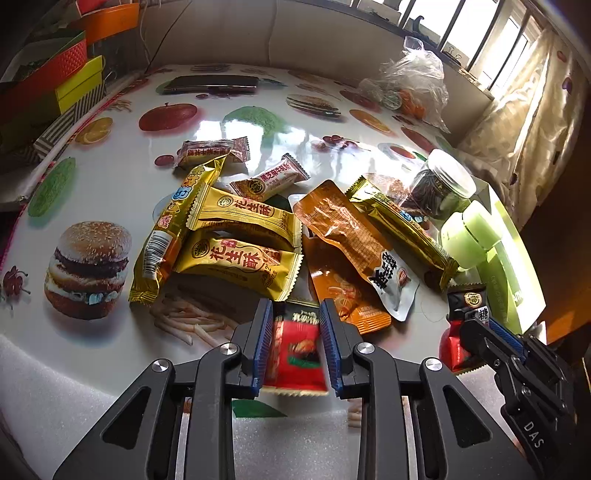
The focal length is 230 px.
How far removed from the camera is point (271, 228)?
148mm

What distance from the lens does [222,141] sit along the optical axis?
18.9 cm

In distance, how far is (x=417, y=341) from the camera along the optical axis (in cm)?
15.2

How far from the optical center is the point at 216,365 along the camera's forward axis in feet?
0.23

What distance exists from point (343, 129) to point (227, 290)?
0.27 meters

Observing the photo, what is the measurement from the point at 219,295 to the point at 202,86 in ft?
1.12

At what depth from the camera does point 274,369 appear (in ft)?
0.32

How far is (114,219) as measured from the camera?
14.4 cm

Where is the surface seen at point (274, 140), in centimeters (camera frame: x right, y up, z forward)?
(-2.1, 12.3, 23.8)

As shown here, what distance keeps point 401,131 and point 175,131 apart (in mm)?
383

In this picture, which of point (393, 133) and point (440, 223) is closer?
point (440, 223)

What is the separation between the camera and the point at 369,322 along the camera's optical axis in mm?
146

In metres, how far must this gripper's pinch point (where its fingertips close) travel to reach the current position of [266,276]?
0.02

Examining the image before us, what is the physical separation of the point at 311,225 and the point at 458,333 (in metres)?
0.13

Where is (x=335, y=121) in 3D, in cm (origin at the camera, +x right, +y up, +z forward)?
(6.4, 19.0, 30.0)

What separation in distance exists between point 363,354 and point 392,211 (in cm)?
14.4

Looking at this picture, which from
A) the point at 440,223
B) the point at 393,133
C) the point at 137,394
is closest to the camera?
the point at 137,394

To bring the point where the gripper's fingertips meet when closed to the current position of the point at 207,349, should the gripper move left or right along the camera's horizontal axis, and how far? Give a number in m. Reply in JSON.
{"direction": "left", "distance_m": 0.052}

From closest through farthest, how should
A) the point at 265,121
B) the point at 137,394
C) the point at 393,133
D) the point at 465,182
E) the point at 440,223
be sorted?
the point at 137,394 < the point at 465,182 < the point at 440,223 < the point at 265,121 < the point at 393,133

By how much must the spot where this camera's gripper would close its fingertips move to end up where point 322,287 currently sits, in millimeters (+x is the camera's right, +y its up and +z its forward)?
(20, 8, 21)

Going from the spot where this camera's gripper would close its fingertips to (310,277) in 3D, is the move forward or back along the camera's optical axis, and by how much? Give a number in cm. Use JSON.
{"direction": "forward", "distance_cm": 3.0}

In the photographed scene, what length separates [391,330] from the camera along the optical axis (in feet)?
0.50

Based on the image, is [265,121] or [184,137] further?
[265,121]

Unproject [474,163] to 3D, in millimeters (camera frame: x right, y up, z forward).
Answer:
(577, 269, 516)

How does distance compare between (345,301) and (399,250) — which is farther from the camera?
(399,250)

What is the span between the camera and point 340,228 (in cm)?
16.8

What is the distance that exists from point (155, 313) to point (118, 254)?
56 millimetres
